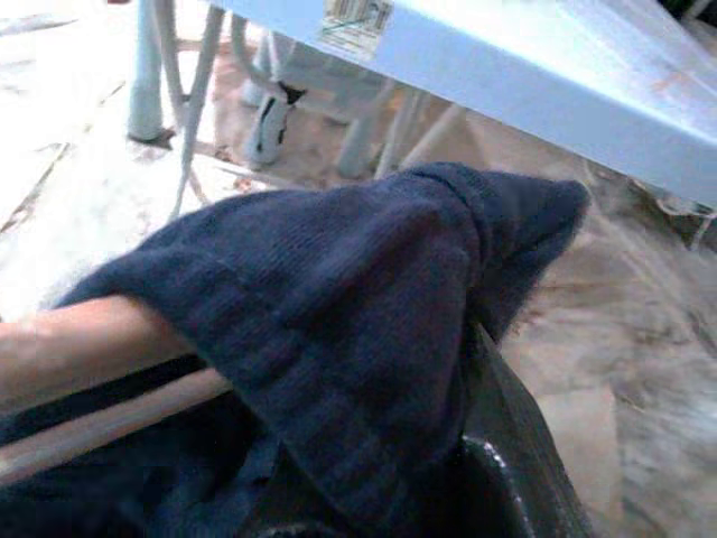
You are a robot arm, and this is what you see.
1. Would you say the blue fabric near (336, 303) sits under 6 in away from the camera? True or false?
True.
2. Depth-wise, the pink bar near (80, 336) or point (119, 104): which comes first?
The pink bar near (80, 336), it seems.
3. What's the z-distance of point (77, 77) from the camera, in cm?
About 107.3 cm from the camera.
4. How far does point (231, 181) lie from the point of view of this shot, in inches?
I'd say 41.4 in.
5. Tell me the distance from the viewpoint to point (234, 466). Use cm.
Roughly 9.6 cm from the viewpoint.
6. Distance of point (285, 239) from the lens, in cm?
That's 6.2 cm.
